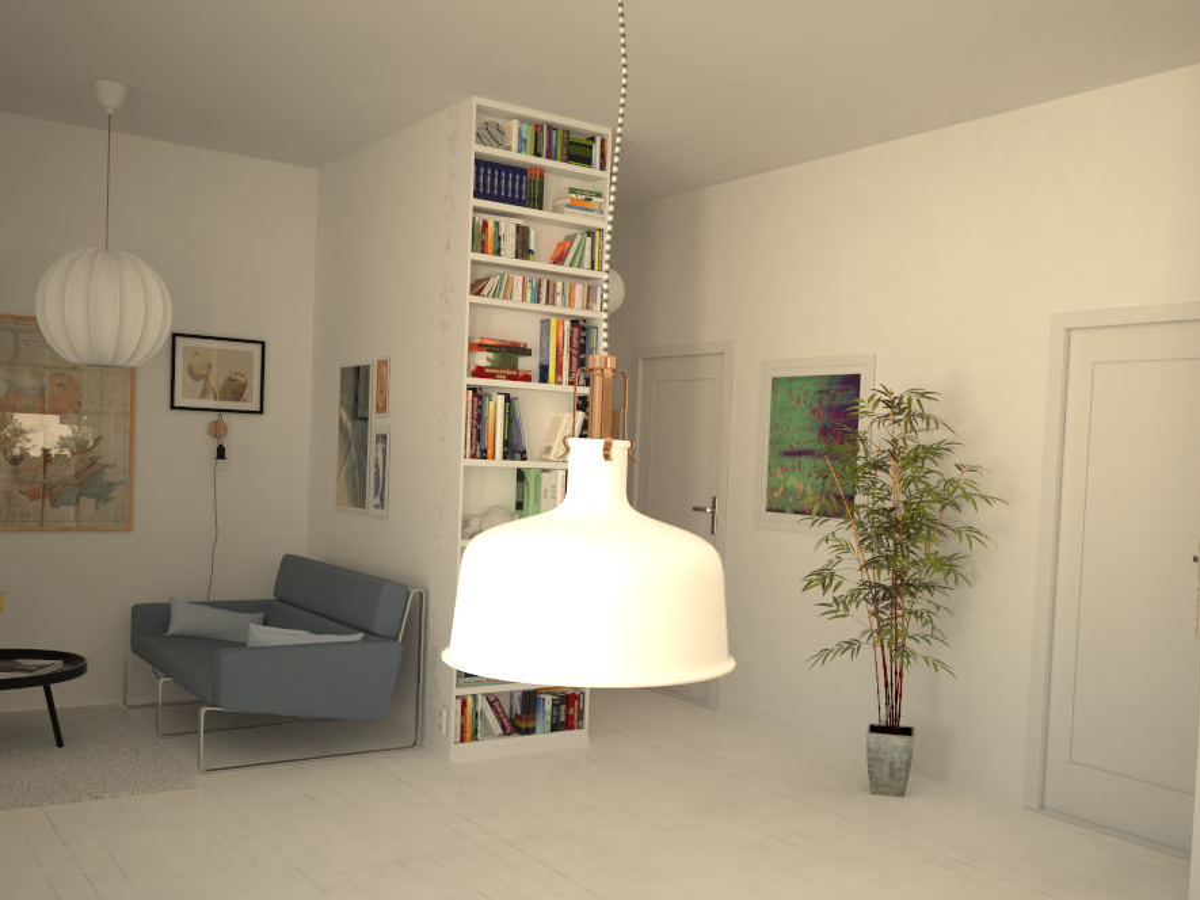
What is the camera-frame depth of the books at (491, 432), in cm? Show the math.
Edge pixels: (491, 397), (490, 460)
True size across the view ≈ 28.6 cm
Size in the image = √((491 − 490)² + (460 − 397)²) = 63 px
Focal length ≈ 1200 px
Depth = focal length × true size / size in the image = 1200 × 28.6 / 63 = 544.8 cm
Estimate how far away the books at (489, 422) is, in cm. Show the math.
Edge pixels: (495, 392), (486, 459)
True size across the view ≈ 30.7 cm
Size in the image = √((495 − 486)² + (459 − 392)²) = 68 px
Depth = focal length × true size / size in the image = 1200 × 30.7 / 68 = 541.8 cm
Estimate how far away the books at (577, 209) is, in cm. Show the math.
Edge pixels: (552, 207), (604, 213)
True size across the view ≈ 24.7 cm
Size in the image = √((604 − 552)² + (213 − 207)²) = 52 px
Depth = focal length × true size / size in the image = 1200 × 24.7 / 52 = 570.0 cm
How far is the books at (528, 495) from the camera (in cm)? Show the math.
Edge pixels: (528, 468), (526, 516)
True size across the view ≈ 22.6 cm
Size in the image = √((528 − 526)² + (516 − 468)²) = 48 px
Depth = focal length × true size / size in the image = 1200 × 22.6 / 48 = 565.0 cm
